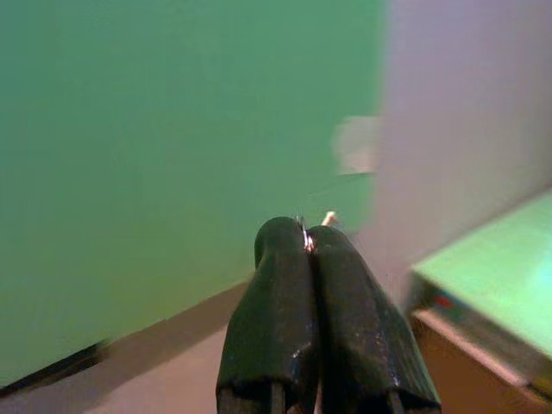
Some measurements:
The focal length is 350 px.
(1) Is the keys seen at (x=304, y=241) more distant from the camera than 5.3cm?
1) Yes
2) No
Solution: 1
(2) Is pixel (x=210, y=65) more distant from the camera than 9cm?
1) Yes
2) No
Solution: 1
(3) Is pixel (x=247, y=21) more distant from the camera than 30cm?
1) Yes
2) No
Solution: 2
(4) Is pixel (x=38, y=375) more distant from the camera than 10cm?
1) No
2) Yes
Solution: 2
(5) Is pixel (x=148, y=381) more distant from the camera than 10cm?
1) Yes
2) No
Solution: 1
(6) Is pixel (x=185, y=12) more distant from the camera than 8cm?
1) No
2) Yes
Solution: 2
